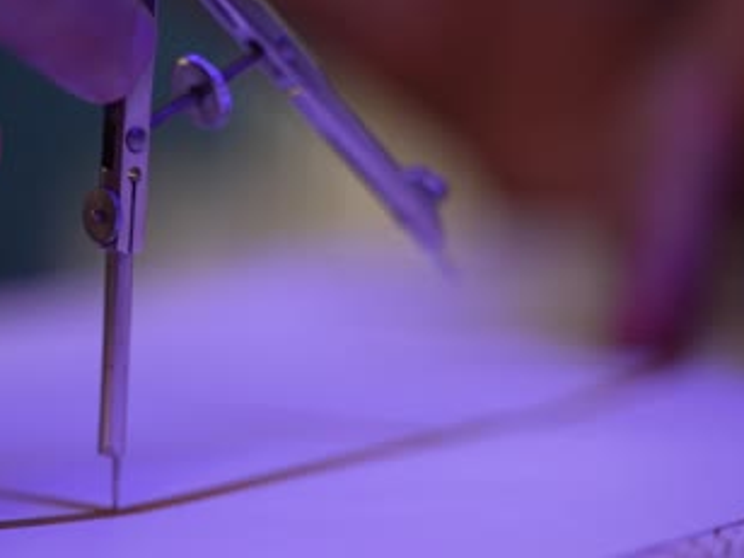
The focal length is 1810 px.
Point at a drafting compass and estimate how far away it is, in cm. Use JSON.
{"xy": [213, 109], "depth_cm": 23.9}
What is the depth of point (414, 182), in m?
0.282
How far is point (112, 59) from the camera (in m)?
0.208
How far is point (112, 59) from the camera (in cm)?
20.8
